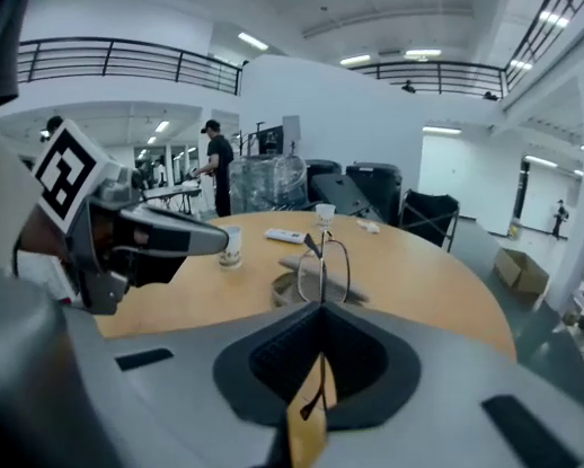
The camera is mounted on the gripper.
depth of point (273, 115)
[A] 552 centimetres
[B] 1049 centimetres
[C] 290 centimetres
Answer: [C]
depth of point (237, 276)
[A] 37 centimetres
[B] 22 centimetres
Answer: [A]
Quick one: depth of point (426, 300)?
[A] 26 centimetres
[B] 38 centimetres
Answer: [A]
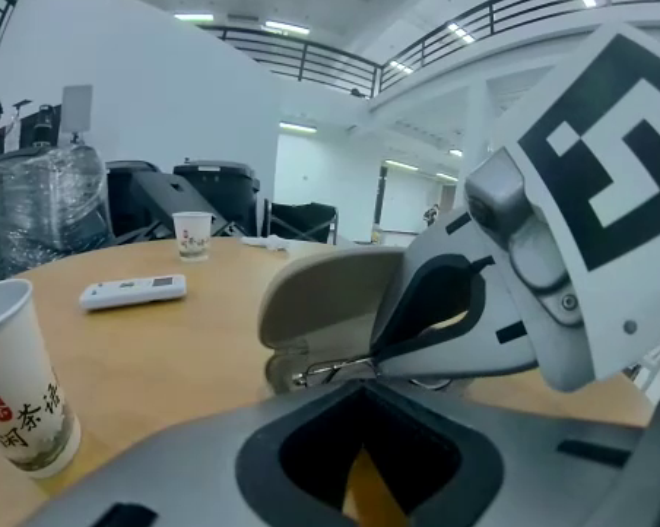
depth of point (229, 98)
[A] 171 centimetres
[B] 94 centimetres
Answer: [A]
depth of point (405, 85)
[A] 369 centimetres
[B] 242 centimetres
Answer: [B]
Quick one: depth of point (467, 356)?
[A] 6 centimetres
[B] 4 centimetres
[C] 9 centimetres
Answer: [C]
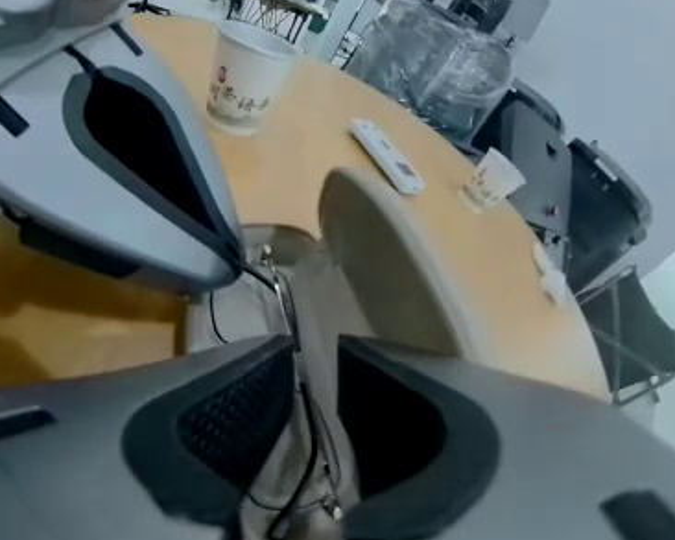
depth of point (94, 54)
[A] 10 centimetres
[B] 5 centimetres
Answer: [B]
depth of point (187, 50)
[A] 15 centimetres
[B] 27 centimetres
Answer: [B]
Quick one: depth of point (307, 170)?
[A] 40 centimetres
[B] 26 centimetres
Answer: [B]
